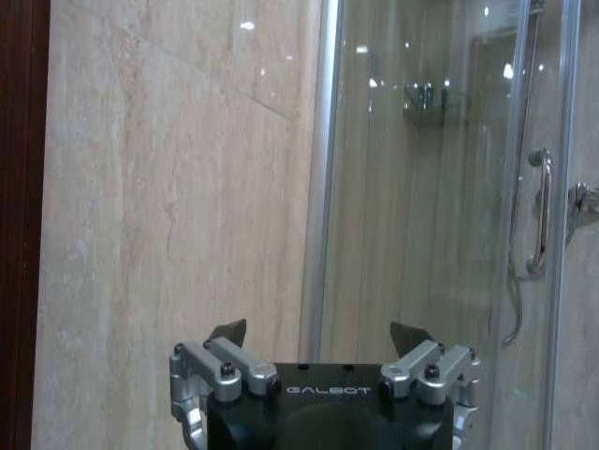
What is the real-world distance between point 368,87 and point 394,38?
0.299 ft

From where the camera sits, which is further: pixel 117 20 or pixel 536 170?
pixel 536 170

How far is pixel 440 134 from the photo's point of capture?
0.61 metres

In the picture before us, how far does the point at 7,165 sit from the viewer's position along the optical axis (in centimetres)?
27.7

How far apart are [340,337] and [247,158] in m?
0.35

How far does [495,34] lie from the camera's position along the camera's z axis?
550 millimetres

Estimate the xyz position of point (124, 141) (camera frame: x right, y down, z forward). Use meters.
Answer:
(-0.220, -0.081, 0.372)

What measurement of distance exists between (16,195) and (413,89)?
2.088 feet

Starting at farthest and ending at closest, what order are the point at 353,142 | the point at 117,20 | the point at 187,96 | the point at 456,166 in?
the point at 353,142
the point at 456,166
the point at 187,96
the point at 117,20

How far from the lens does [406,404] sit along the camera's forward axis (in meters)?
0.12

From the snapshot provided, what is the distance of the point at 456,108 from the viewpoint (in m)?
0.59

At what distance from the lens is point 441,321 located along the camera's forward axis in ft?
1.91

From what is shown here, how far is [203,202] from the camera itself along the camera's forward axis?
0.47 meters

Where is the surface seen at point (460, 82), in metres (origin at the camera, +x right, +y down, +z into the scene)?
(0.302, -0.214, 0.589)

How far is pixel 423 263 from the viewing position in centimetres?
60.5

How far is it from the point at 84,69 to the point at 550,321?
2.381 feet

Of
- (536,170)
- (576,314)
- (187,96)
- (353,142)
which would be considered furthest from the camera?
(576,314)

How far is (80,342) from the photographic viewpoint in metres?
0.34

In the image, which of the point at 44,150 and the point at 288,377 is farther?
the point at 44,150

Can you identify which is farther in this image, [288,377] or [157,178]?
[157,178]

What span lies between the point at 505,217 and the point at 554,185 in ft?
0.26

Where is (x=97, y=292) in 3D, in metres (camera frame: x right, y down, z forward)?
(-0.243, 0.054, 0.356)

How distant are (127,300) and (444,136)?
1.900 feet
